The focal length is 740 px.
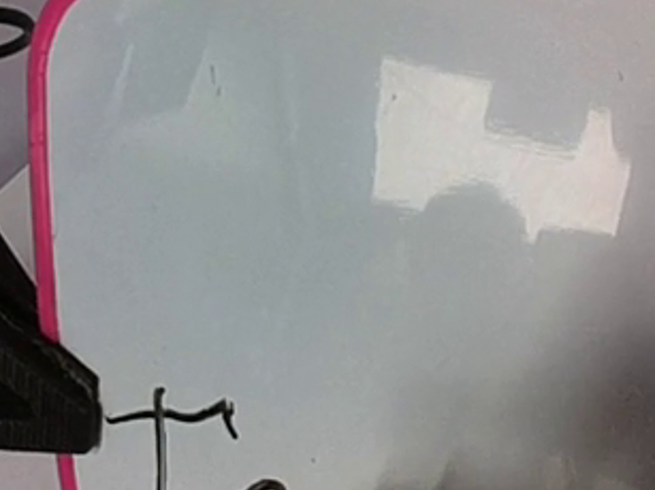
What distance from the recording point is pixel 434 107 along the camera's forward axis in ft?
0.374

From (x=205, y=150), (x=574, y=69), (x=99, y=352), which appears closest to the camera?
(x=574, y=69)

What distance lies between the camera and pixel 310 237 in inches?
5.12

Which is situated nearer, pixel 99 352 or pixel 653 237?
pixel 653 237

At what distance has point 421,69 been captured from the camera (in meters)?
0.113

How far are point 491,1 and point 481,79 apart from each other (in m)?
0.012

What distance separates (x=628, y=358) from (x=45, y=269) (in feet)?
0.413

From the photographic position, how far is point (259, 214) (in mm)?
134

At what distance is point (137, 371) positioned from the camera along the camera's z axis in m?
0.157

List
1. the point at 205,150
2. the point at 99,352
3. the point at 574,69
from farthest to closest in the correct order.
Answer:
the point at 99,352 > the point at 205,150 > the point at 574,69

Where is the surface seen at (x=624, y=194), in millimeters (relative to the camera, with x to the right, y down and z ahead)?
(44, -7, 103)

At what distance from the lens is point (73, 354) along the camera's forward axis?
0.165 metres

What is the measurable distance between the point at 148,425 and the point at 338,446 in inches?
1.88

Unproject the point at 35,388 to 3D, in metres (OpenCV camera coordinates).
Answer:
(-0.068, 0.034, 0.160)

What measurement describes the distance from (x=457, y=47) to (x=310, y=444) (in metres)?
0.079

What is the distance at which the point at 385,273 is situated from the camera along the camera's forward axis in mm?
125

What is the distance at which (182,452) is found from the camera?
15.7 centimetres

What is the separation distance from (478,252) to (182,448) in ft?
0.269

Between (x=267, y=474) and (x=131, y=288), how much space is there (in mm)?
48

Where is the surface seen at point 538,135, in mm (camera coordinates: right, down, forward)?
(32, -16, 107)

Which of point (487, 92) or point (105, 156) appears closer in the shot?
point (487, 92)

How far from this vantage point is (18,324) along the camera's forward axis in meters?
0.164

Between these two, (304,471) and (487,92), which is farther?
(304,471)
